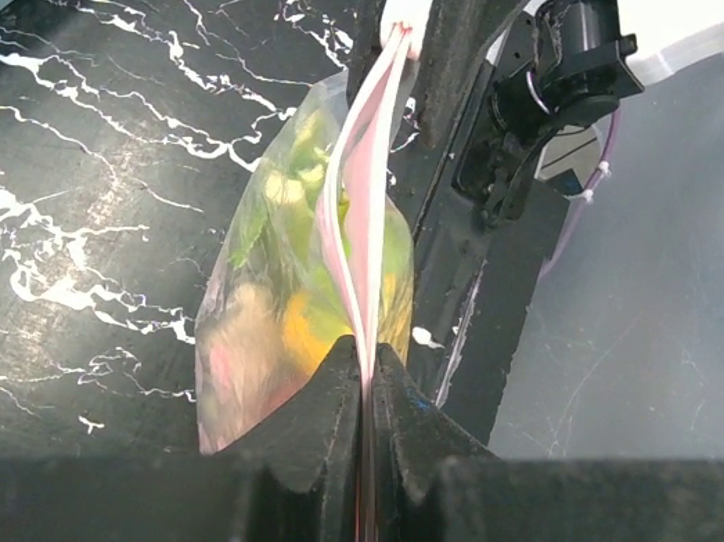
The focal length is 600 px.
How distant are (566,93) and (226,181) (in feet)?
0.85

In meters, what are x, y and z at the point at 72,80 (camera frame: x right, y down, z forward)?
(-0.199, -0.131, 0.415)

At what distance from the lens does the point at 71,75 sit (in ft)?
1.36

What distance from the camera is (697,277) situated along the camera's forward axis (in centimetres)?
60.3

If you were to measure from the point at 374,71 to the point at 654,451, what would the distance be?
0.54m

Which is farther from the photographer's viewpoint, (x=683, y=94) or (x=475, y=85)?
(x=683, y=94)

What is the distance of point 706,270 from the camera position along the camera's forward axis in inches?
23.99

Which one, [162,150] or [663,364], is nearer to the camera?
[162,150]

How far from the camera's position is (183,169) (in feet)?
1.42

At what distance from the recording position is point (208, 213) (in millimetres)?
434

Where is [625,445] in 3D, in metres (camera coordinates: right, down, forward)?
(0.240, 0.160, 0.535)

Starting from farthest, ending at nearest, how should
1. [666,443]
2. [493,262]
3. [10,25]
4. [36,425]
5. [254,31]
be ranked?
[666,443] → [493,262] → [254,31] → [10,25] → [36,425]

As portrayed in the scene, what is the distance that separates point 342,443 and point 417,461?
0.061 ft

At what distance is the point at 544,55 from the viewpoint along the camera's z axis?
440mm

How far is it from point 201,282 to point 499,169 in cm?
26.8

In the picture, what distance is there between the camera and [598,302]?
21.70 inches

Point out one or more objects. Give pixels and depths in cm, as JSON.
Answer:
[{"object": "narrow pale pink zipper strip", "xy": [348, 217], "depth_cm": 12.9}]

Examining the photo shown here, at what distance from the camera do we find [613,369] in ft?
1.79
